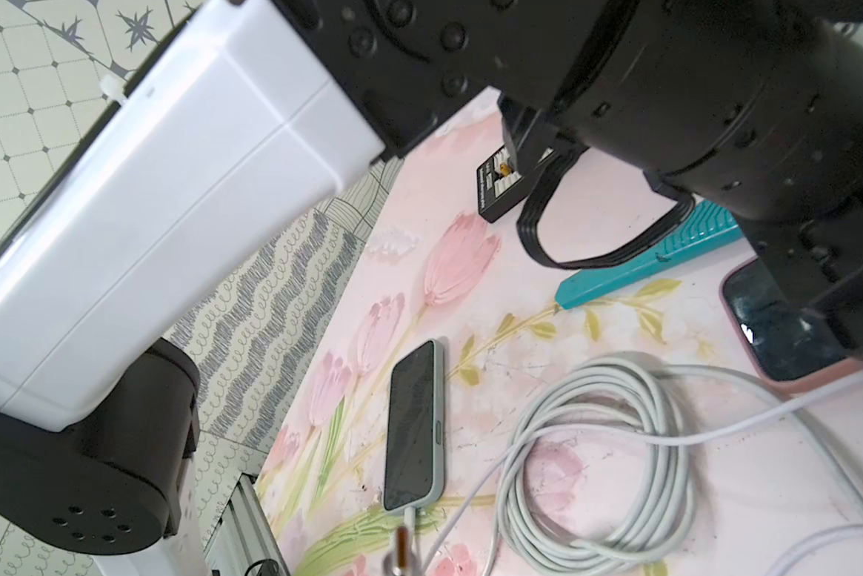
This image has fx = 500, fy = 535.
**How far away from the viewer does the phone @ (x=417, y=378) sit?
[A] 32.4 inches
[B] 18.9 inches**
B

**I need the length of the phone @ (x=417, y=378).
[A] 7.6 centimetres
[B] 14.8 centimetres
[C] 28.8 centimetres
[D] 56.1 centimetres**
B

